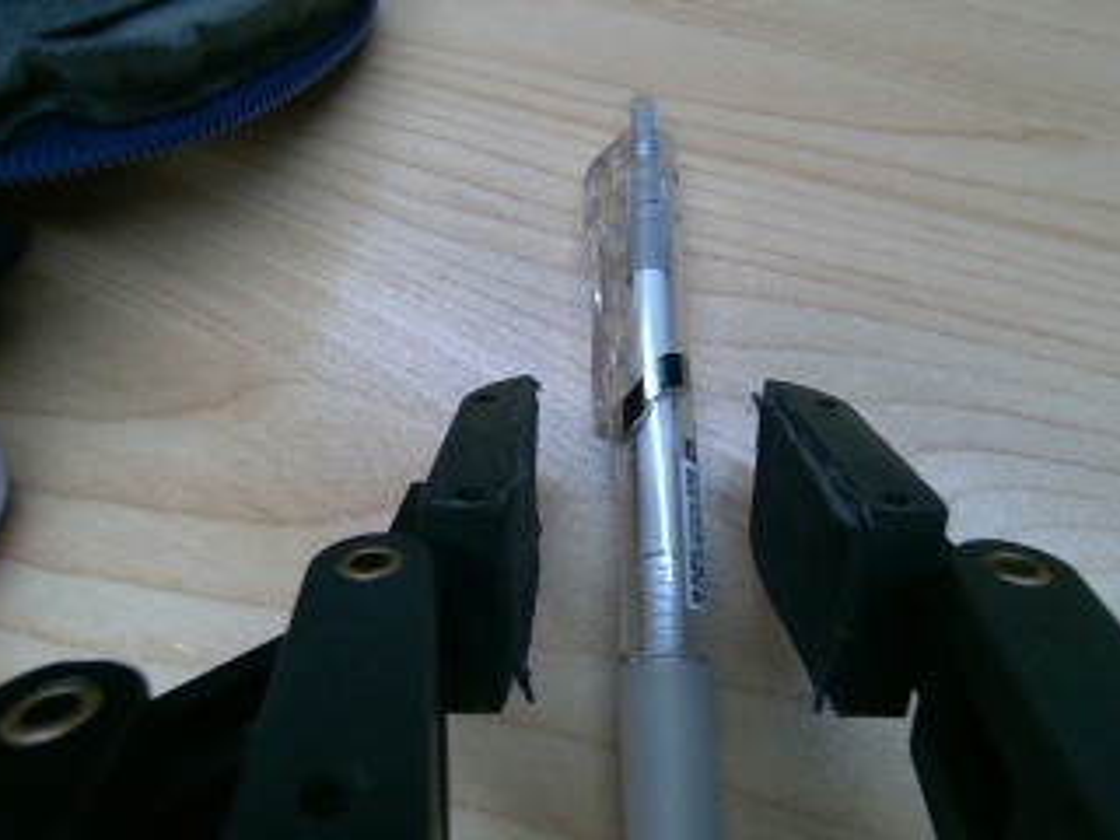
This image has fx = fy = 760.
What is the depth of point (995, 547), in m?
0.070
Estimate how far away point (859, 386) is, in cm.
12.0
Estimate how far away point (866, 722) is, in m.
0.101
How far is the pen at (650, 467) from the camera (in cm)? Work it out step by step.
True span ≈ 1.1 cm
Endpoints: (617, 470), (694, 465)
Span in the image = √((694 - 617)² + (470 - 465)²) = 77 px
Depth = focal length · true span / span in the image = 760 · 1.1 / 77 = 10.9 cm
